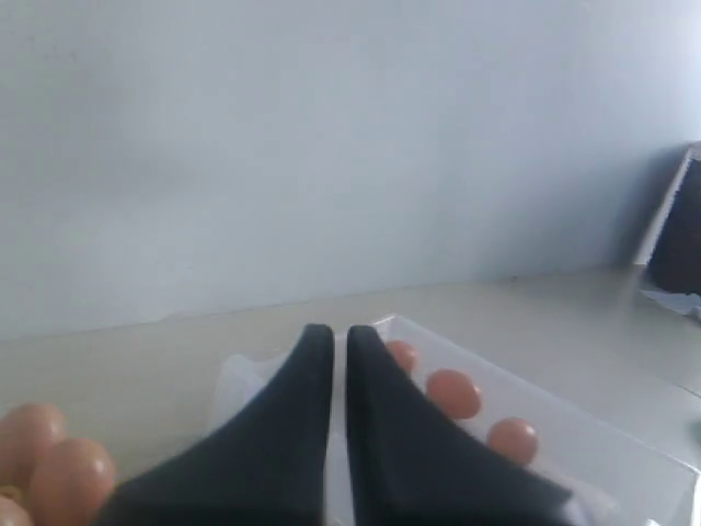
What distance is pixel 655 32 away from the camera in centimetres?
94.3

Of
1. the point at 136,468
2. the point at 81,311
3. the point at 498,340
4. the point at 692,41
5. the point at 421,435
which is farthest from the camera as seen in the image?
the point at 692,41

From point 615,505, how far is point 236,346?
38.7cm

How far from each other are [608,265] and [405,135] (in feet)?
2.519

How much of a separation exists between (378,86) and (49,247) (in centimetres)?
39.2

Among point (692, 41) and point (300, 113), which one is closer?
point (300, 113)

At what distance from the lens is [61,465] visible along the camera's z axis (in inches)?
11.68

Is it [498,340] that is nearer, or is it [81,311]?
[81,311]

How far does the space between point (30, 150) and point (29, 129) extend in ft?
0.058

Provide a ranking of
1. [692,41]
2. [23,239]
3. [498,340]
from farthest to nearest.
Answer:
[692,41]
[498,340]
[23,239]

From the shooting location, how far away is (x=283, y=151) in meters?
0.608

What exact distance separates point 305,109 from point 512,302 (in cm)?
51.0

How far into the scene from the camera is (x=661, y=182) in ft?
3.972

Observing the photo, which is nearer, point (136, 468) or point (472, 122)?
point (136, 468)

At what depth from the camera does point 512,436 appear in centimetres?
47.8

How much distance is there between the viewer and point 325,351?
100mm

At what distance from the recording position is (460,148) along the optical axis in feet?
2.553

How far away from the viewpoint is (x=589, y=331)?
857mm

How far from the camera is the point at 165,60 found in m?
0.493

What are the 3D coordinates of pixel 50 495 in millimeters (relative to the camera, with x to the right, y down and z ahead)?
(-154, 134, 283)

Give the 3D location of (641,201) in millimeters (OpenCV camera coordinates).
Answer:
(644, -83, 1196)

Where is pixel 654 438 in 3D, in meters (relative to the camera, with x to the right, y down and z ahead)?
(0.328, 0.215, 0.584)

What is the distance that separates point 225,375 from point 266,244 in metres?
0.240
